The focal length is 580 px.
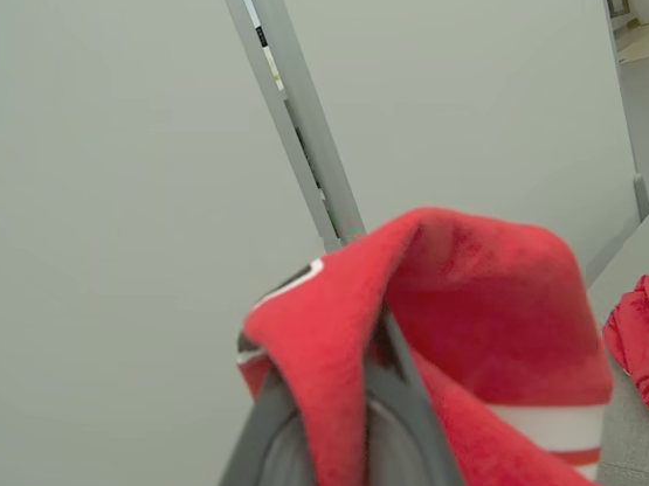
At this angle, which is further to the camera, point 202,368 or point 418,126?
point 418,126

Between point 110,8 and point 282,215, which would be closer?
point 110,8

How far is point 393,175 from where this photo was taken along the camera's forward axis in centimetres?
88.9

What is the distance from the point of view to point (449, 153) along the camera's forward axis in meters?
0.980

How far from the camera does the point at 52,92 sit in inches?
22.17

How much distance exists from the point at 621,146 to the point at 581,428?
1.460 metres

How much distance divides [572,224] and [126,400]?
100.8cm

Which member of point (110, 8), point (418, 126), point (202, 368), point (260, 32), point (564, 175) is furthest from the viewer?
point (564, 175)

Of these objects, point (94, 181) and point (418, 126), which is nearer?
point (94, 181)

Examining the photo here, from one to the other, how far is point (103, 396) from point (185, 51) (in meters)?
0.395

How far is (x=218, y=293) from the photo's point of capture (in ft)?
2.258

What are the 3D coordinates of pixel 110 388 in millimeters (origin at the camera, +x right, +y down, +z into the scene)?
(-228, 155, 601)

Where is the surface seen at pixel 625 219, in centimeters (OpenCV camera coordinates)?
(75.0, -6.0, 142.2)

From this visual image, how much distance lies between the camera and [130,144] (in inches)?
24.35

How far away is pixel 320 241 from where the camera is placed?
0.795 m

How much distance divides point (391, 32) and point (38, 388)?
0.690m

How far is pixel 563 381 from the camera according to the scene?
5.24 inches

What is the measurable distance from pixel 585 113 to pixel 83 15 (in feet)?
3.578

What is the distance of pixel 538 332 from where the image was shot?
0.128m

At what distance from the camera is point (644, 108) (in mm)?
3134

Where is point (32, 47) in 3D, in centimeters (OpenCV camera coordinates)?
(-28.0, -18.8, 55.0)

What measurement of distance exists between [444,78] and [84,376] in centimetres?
72.4

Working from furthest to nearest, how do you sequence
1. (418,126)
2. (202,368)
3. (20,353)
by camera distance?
(418,126) > (202,368) > (20,353)
